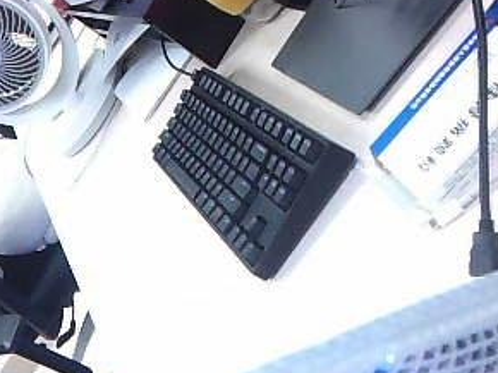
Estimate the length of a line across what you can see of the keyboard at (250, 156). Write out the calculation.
Real span ≈ 13.3 cm
Opposite edges: (211, 224), (278, 110)
Apparent span = √((278 − 211)² + (224 − 110)²) = 132 px
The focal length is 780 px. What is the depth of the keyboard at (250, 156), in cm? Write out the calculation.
Distance from the camera = focal length × real span ÷ apparent span = 780 × 13.3 ÷ 132 = 78.6 cm
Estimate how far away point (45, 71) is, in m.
1.288
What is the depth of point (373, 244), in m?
0.612
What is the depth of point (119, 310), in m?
0.910
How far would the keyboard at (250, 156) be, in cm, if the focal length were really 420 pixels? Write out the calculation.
Distance from the camera = focal length × real span ÷ apparent span = 420 × 13.3 ÷ 132 = 42.3 cm
